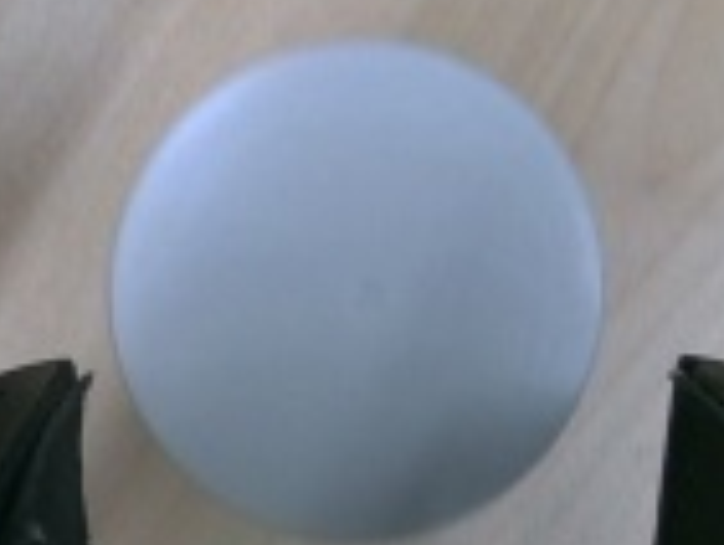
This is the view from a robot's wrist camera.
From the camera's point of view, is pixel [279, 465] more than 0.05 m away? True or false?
true
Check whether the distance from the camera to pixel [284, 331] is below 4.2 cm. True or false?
false
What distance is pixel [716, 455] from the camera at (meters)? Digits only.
0.091
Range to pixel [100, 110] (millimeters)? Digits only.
137
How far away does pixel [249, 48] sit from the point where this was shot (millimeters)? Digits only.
141
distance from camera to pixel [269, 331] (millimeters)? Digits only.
92
